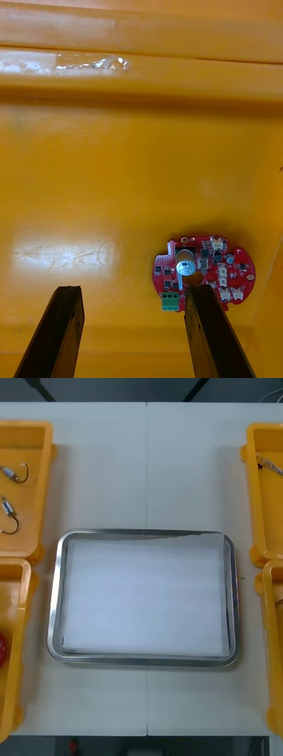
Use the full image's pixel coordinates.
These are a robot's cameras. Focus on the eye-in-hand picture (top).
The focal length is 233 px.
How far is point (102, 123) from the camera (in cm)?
17.0
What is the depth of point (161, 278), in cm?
21.6
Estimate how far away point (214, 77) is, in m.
0.102
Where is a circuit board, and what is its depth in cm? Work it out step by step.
Position in the image: (205, 272)
Edge pixels: (152, 274), (254, 272)
Apparent span = √((254 - 152)² + (274 - 272)²) = 102 px
Actual span ≈ 9.0 cm
Depth = focal length · actual span / apparent span = 233 · 9.0 / 102 = 20.6 cm
